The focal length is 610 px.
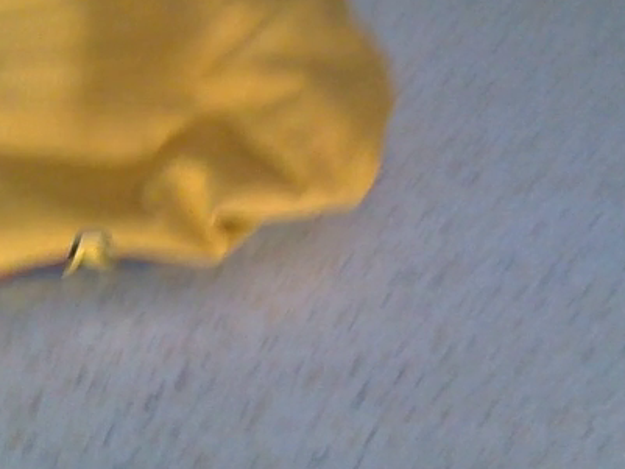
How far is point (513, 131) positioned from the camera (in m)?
0.273

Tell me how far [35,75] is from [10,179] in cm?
3.4

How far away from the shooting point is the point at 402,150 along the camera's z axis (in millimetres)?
255

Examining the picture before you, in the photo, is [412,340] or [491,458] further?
[412,340]

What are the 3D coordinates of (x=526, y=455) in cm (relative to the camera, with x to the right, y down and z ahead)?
(6.2, 6.5, 17.7)

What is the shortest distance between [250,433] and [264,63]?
0.375 ft

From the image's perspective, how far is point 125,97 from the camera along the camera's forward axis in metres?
0.183

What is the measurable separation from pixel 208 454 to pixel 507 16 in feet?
0.903

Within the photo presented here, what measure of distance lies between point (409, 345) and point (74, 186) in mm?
113

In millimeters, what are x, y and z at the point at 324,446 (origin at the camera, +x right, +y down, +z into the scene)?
(4, 61, 170)

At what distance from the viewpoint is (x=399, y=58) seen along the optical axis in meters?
0.296

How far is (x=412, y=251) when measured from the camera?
0.725ft

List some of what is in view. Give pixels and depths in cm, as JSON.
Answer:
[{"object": "inside-out t-shirt", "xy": [58, 86], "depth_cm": 17.7}]

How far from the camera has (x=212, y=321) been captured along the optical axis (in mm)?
191

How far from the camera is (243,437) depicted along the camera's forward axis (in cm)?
16.8

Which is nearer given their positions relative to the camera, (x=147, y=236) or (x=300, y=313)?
(x=147, y=236)

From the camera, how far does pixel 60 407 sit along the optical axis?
16.5cm
